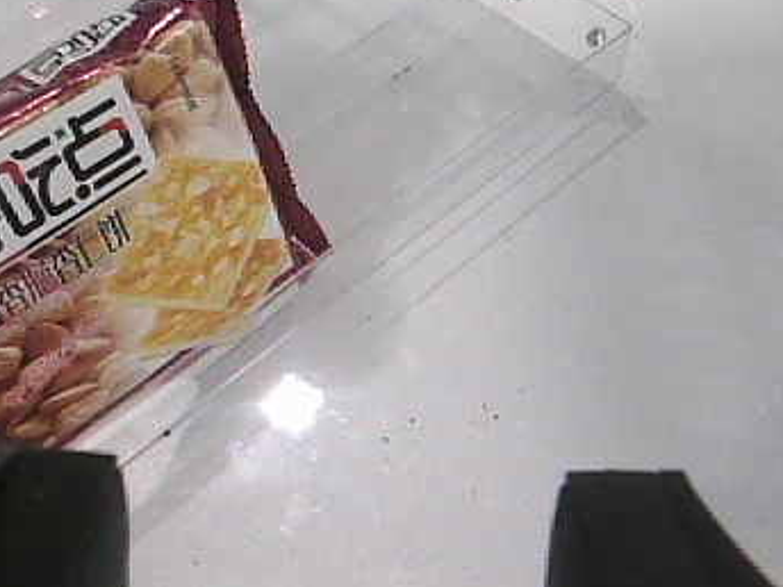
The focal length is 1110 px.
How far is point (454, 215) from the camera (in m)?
0.459
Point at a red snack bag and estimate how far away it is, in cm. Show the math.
Position in the image: (87, 226)
Edge pixels: (0, 80), (171, 368)
Apparent span = sqrt((171 - 0)^2 + (368 - 80)^2) = 335 px
Actual span: about 11.4 cm
Depth = focal length * actual span / apparent span = 1110 * 11.4 / 335 = 37.8 cm
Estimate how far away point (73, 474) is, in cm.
10.9
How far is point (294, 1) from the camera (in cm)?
54.4
